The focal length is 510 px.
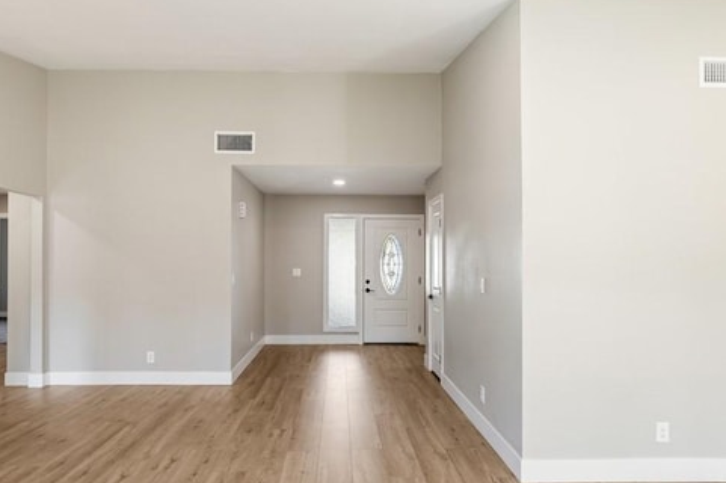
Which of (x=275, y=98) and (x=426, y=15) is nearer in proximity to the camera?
(x=426, y=15)

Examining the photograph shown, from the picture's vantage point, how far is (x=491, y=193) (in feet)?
12.6

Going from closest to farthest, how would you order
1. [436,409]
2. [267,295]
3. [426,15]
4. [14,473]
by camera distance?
[14,473] < [426,15] < [436,409] < [267,295]

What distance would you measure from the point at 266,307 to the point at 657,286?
5887 mm

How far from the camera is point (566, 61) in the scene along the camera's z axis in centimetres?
332

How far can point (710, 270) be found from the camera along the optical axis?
10.9 ft

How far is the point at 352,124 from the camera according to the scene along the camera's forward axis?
17.5 feet

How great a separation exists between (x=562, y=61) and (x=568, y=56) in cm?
5

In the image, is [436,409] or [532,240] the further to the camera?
[436,409]

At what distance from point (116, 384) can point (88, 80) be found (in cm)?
318

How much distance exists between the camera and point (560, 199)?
3285 millimetres

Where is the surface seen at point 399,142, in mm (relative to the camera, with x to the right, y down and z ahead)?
(375, -1039, 5379)

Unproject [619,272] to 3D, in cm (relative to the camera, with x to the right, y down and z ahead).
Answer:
(162, 20, 328)

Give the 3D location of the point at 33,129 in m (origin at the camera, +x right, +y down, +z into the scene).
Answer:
(-3.32, -1.13, 5.05)

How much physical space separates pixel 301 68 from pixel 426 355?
379cm

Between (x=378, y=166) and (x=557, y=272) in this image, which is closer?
(x=557, y=272)

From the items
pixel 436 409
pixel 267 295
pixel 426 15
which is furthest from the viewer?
pixel 267 295

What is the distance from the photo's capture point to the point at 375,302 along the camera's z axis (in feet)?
26.7

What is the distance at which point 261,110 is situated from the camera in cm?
530

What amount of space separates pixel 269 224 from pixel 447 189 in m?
3.73

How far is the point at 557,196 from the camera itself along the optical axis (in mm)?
3284

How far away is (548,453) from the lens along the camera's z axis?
3238 millimetres

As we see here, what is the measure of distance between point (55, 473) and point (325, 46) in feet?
12.4
